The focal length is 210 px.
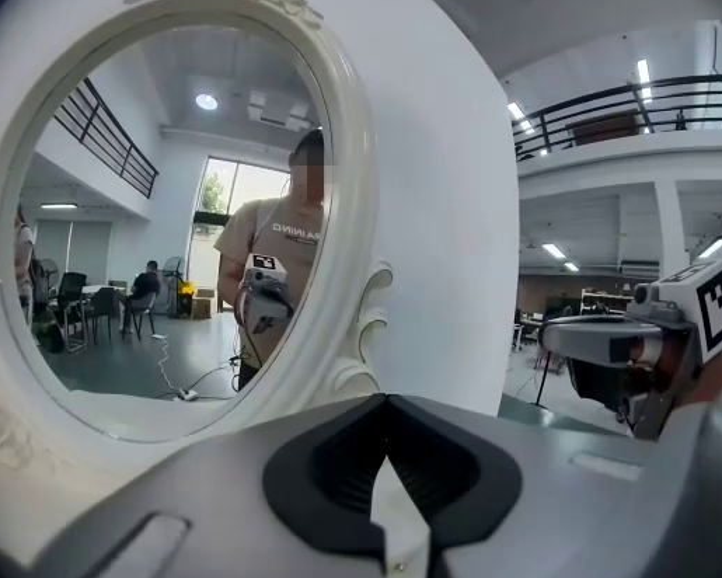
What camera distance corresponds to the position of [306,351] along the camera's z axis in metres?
0.207

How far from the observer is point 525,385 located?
2315 mm

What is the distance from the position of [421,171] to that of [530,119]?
3043 millimetres

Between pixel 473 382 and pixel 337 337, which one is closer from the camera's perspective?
pixel 337 337

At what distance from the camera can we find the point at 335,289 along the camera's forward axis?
0.716ft

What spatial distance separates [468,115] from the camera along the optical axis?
0.426m

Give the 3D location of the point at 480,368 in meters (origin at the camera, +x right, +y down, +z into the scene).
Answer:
(0.314, 0.212, 0.491)

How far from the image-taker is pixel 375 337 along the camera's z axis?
0.841 feet

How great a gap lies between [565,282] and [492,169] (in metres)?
5.026

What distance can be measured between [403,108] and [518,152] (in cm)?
292.2

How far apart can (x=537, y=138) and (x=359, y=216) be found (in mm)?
3097

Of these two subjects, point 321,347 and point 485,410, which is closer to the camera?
point 321,347

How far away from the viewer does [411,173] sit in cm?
34.6

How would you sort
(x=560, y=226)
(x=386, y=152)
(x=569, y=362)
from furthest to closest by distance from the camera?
(x=560, y=226) → (x=386, y=152) → (x=569, y=362)

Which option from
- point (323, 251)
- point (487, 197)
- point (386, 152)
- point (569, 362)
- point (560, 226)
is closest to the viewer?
point (569, 362)

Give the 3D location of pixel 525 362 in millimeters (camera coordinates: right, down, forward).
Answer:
(3063, 1391, 3187)

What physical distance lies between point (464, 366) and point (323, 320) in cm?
40.5

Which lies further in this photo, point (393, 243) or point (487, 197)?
point (487, 197)

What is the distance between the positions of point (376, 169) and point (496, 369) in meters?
0.635

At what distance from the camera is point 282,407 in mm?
196

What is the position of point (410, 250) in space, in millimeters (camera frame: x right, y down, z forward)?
(84, -67, 355)

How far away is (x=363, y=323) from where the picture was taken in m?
0.243

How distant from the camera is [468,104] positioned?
0.426m
